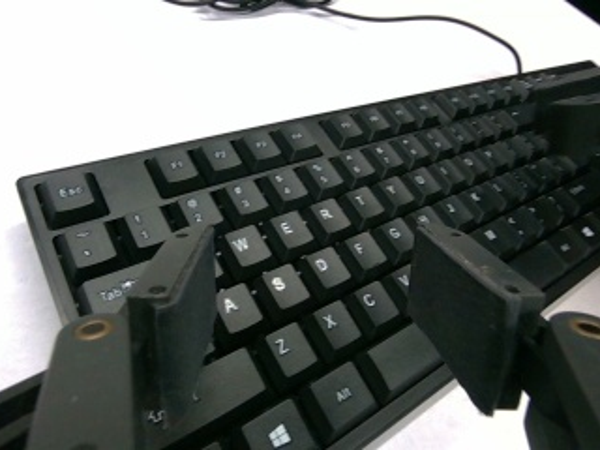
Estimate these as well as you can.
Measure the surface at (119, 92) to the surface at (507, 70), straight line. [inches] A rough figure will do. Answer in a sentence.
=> The 3D distance between the surface at (119, 92) and the surface at (507, 70) comes to 12 in.
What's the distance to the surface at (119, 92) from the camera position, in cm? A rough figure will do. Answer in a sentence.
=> Looking through the camera, the surface at (119, 92) is about 20 cm away.
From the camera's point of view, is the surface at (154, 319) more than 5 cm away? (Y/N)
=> Y
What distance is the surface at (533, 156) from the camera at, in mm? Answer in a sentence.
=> From where the picture was taken, the surface at (533, 156) is about 237 mm away.
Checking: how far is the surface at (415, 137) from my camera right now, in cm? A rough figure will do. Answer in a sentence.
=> From where the picture was taken, the surface at (415, 137) is about 21 cm away.
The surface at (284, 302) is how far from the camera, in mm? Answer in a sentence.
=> The camera sees the surface at (284, 302) at a depth of 135 mm.
